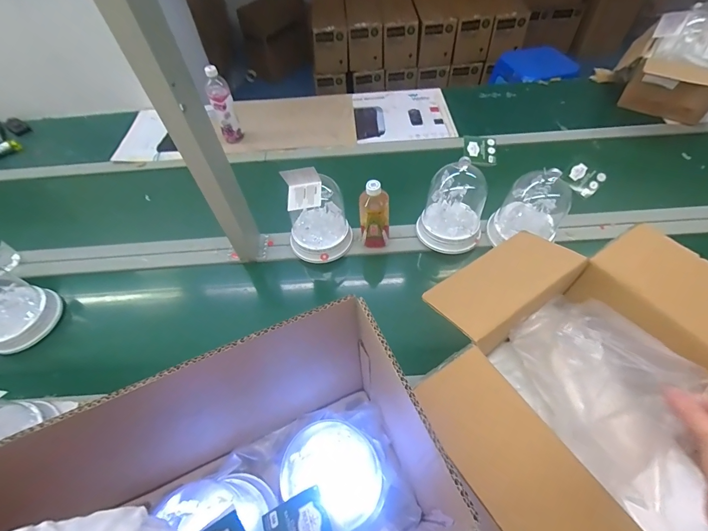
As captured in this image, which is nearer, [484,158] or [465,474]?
[465,474]

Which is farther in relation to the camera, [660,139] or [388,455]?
[660,139]

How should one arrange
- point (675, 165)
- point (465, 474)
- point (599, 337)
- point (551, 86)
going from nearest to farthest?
point (465, 474) < point (599, 337) < point (675, 165) < point (551, 86)

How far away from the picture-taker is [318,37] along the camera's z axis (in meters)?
2.176

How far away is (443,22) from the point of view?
2159 millimetres

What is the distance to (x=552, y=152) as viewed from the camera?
1040mm

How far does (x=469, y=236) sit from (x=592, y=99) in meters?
0.828

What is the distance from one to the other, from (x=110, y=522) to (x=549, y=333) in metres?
0.591

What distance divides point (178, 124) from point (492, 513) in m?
0.682

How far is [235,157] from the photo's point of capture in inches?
41.05

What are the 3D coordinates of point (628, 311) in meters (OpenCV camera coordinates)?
(0.432, 0.072, 0.547)

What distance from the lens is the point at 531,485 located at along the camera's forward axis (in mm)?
385

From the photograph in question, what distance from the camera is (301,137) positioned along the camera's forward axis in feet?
4.445

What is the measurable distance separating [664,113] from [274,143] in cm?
127.3

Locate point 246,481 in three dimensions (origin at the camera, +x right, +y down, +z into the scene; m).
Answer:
(-0.167, 0.335, 0.541)

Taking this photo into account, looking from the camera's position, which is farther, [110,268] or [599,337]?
[110,268]

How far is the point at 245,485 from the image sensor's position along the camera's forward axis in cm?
53.0

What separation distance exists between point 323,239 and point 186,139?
359 millimetres

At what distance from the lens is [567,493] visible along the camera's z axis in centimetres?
37.2

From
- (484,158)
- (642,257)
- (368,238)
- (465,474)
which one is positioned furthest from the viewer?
(368,238)

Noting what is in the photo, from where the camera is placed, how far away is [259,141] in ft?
4.009

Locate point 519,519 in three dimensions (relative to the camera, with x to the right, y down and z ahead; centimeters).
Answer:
(17.7, 27.1, 37.1)

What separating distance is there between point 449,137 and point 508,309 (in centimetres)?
75.4
